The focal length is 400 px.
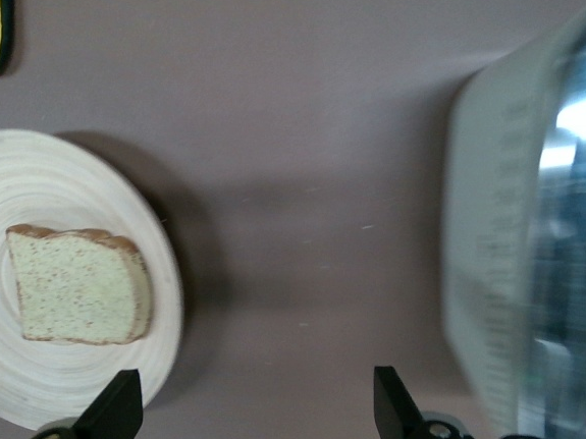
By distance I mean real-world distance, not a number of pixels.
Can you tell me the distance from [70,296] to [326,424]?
278 mm

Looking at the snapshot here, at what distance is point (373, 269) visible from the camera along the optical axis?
1.150 ft

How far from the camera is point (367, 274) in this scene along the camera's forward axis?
1.155ft

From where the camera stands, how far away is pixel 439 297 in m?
0.345

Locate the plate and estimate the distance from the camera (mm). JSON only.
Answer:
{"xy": [17, 168], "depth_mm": 353}

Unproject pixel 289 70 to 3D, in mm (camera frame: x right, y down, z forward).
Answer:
(-3, -124, 333)

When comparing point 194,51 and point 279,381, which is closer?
point 194,51

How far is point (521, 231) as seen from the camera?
0.173m

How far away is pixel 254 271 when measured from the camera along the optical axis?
0.368 metres

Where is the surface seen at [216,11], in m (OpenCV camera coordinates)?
(-0.064, -0.175, 0.334)

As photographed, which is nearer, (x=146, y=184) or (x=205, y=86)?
(x=205, y=86)

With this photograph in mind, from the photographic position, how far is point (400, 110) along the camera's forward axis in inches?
12.77

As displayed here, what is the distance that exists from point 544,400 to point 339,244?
0.201 m

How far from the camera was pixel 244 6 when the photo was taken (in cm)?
32.9

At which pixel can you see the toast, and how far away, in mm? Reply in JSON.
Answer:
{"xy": [78, 284], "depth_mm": 362}

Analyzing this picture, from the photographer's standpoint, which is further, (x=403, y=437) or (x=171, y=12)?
(x=171, y=12)

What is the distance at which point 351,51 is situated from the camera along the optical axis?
0.323 meters

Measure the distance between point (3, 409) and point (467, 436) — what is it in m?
0.490

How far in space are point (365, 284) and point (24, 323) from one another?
13.38 inches
